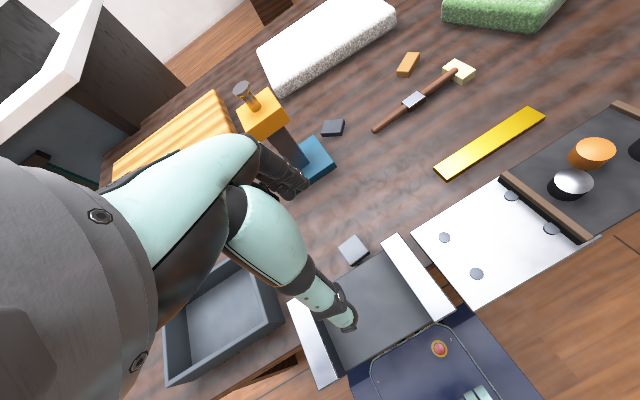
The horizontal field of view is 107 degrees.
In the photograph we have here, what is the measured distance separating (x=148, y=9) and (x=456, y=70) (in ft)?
13.206

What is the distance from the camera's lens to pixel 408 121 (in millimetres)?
476

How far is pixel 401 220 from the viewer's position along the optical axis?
15.62 inches

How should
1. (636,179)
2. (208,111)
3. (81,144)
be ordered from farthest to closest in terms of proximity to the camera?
(81,144) → (208,111) → (636,179)

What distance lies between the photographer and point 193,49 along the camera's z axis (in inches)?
125.67

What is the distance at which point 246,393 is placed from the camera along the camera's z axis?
1109mm

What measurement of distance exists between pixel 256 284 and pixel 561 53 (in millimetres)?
661

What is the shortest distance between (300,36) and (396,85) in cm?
34.1

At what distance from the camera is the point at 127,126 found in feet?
2.940

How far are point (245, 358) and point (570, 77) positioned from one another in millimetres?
716

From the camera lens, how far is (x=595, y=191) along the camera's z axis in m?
0.296

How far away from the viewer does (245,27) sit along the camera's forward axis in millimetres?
2867

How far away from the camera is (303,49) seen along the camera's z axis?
0.639m

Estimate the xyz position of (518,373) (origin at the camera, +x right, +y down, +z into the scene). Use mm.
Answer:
(604, 528, 719)

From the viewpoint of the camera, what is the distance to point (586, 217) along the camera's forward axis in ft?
0.947

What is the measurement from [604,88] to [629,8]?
0.602 feet

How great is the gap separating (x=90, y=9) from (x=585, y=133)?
1709 millimetres

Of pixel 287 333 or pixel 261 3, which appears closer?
pixel 287 333

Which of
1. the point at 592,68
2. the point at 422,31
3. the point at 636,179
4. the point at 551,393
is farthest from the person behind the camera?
the point at 551,393

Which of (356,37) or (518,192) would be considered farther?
(356,37)

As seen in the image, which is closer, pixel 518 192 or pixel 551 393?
pixel 518 192

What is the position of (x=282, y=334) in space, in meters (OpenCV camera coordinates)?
(-0.062, 0.222, 0.390)

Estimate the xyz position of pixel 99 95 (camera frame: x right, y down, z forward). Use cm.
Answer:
(-77.0, -36.5, 82.6)
